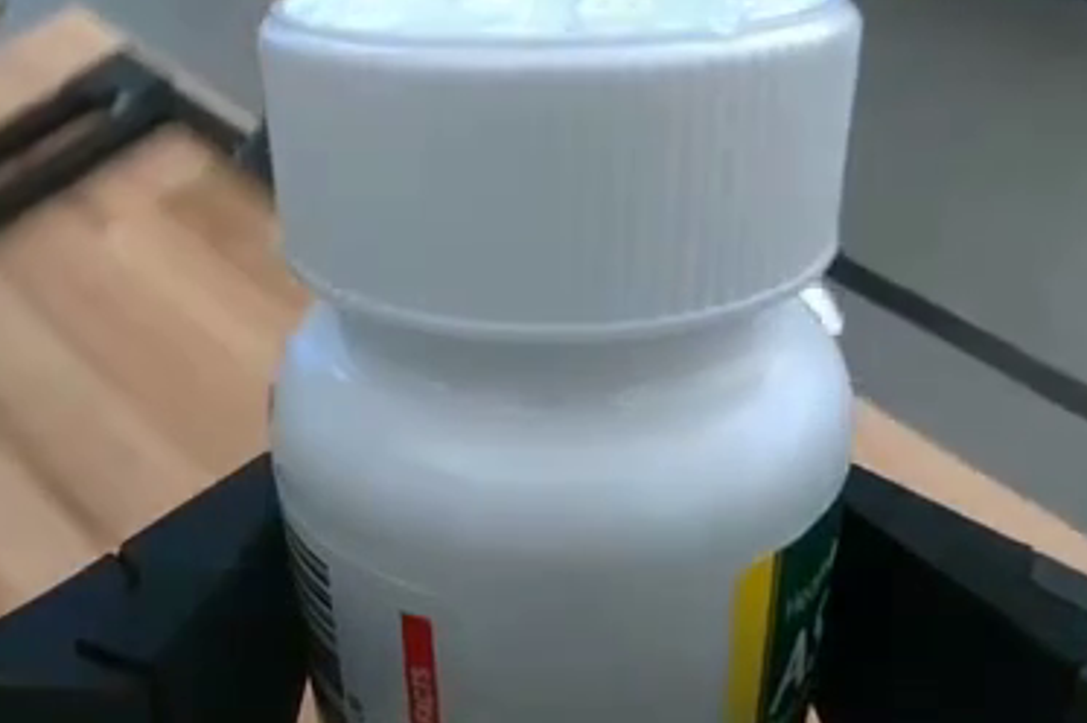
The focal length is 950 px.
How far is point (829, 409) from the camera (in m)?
0.076
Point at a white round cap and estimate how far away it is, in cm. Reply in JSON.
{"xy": [560, 123], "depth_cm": 6.0}
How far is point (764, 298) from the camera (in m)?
0.069
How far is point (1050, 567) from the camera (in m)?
0.072
